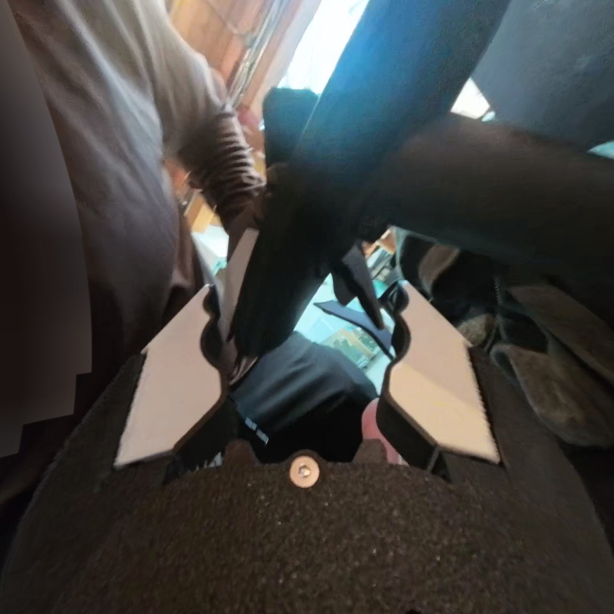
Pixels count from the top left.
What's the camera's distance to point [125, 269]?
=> 20.1 centimeters
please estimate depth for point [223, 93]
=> 36.2 centimeters
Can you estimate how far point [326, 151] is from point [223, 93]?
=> 35.5 centimeters
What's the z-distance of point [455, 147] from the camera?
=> 11.1 centimeters
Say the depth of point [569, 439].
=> 14.7 centimeters
